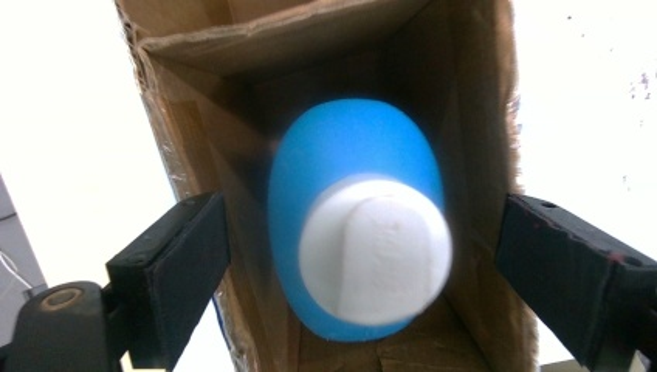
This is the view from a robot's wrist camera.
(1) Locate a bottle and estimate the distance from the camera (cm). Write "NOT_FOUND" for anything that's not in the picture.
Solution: x=349, y=155, 8.4cm
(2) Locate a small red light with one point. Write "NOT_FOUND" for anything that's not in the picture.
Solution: NOT_FOUND
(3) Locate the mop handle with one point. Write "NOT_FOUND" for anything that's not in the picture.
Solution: NOT_FOUND
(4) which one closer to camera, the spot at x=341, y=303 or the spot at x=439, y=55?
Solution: spot at x=341, y=303
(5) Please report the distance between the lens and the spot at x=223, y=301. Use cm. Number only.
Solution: 10.7
